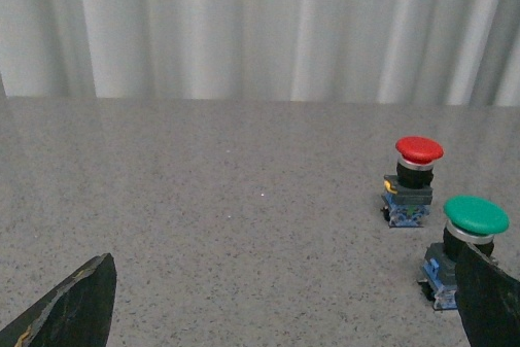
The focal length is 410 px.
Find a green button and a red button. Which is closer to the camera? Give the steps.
Green button: at (473, 214), depth ≈ 26.2 cm
Red button: at (418, 149), depth ≈ 33.9 cm
Depths: 26.2 < 33.9
Closer to the camera: green button
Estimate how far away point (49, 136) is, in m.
0.543
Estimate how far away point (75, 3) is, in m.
0.626
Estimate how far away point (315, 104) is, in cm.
66.6
